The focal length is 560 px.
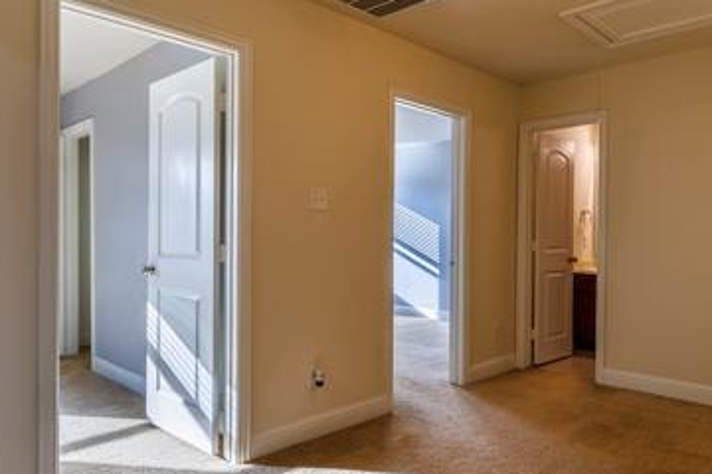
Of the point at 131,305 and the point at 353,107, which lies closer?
the point at 353,107

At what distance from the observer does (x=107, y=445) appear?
3.08m

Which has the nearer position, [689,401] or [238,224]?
[238,224]

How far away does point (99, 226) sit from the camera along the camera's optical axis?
4554mm

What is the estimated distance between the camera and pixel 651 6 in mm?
3004

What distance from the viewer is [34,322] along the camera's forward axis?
2177 millimetres

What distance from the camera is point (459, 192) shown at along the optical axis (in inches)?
162

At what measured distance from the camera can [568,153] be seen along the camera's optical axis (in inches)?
204

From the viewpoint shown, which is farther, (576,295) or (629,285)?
(576,295)

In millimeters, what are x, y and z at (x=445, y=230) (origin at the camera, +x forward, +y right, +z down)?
(7580, 1254, -98)

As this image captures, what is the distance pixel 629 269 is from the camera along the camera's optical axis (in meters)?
4.04

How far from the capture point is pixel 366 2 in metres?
3.07

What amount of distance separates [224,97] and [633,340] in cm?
330

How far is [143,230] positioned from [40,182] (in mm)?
1906

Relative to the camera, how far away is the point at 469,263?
415cm

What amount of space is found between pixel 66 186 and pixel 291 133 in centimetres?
313

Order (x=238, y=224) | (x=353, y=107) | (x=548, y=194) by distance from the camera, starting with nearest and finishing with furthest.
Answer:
(x=238, y=224) < (x=353, y=107) < (x=548, y=194)

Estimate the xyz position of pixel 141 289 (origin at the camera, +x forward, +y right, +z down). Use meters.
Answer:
(4.08, -1.51, 0.37)

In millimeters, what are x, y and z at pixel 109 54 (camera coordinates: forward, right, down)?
(4059, -1729, -1297)

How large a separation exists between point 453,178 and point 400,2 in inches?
57.9

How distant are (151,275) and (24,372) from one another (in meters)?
1.27

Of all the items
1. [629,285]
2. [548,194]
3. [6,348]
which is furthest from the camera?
[548,194]

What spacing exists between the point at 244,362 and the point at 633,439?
7.18 feet
